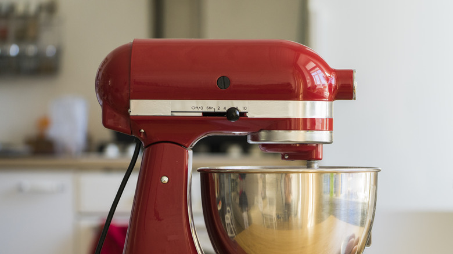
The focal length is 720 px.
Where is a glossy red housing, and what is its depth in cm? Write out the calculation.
Position in the image: (200, 84)
Edges: (96, 89), (353, 80)
Size in pixels = √((353 - 96)² + (89 - 80)²) = 257 px
Real size ≈ 33.0 cm
Depth = focal length · real size / size in pixels = 720 · 33.0 / 257 = 92.5 cm
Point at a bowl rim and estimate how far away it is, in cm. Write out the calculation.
Position in the image: (284, 169)
Edges: (197, 169), (380, 169)
Size in pixels = 380 - 197 = 183 px
Real size ≈ 22.2 cm
Depth = focal length · real size / size in pixels = 720 · 22.2 / 183 = 87.3 cm
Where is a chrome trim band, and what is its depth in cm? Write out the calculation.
Position in the image: (226, 105)
Edges: (130, 106), (330, 110)
Size in pixels = √((330 - 130)² + (110 - 106)²) = 200 px
Real size ≈ 25.6 cm
Depth = focal length · real size / size in pixels = 720 · 25.6 / 200 = 92.2 cm
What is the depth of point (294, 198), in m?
0.861
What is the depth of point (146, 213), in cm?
92.7
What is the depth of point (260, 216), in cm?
87.3
